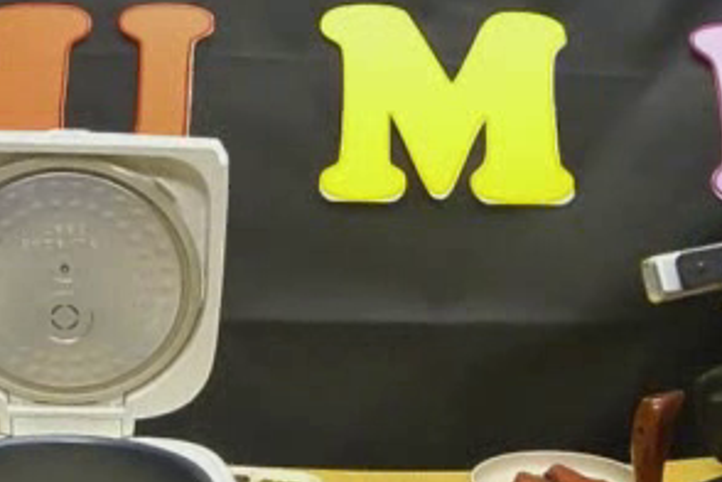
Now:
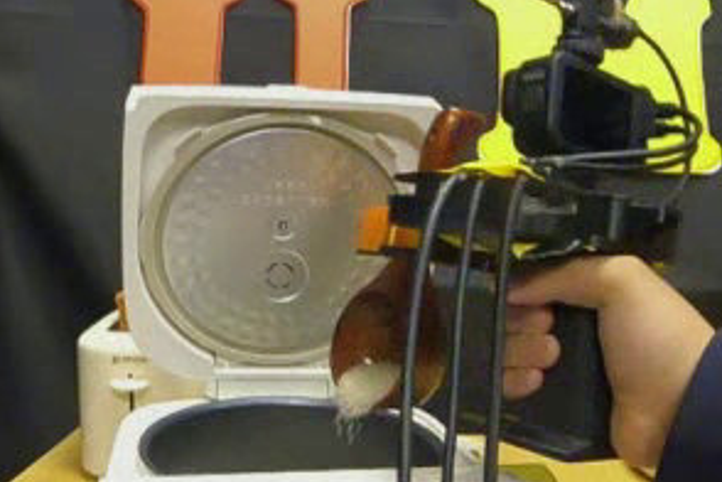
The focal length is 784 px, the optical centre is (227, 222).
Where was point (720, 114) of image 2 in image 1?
[572, 144]
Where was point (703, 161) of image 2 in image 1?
[553, 192]
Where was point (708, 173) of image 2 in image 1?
[558, 204]
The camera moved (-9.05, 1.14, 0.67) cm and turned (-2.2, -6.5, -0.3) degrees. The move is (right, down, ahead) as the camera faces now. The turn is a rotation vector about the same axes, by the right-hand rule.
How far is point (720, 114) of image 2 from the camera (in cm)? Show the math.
In image 1: (572, 144)
Lens distortion: too large to triangulate
Estimated depth ≈ 87.2 cm
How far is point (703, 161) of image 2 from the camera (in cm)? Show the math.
In image 1: (553, 192)
Lens distortion: too large to triangulate
Estimated depth ≈ 87.8 cm
